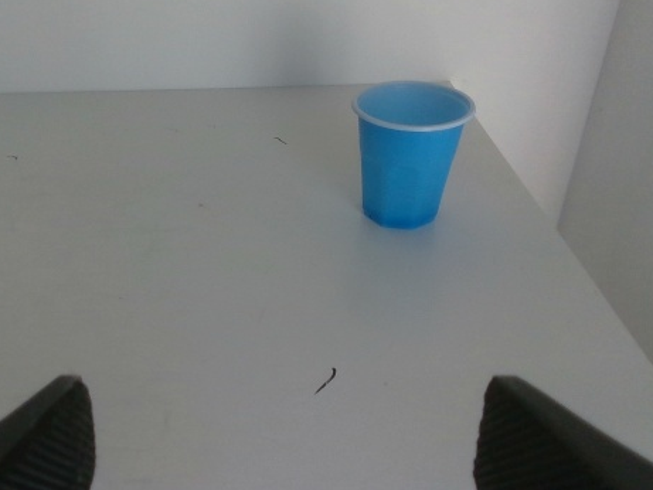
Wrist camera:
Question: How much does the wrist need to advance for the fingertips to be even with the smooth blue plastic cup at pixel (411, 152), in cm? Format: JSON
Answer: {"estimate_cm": 27.5}

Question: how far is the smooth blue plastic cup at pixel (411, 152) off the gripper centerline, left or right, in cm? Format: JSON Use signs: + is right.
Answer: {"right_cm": 8.5}

